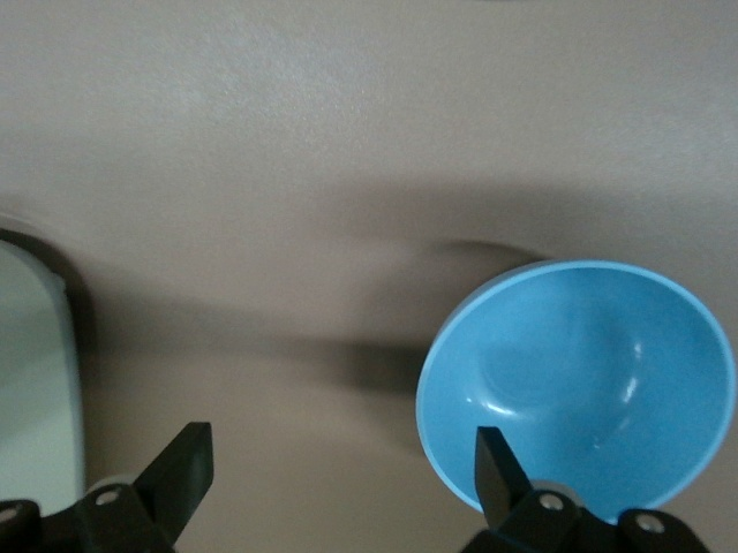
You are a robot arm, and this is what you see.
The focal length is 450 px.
Operator: How close are the fingertips to the blue bowl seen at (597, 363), distance-wise?
A. 7.5 cm
B. 15.2 cm
Robot: B
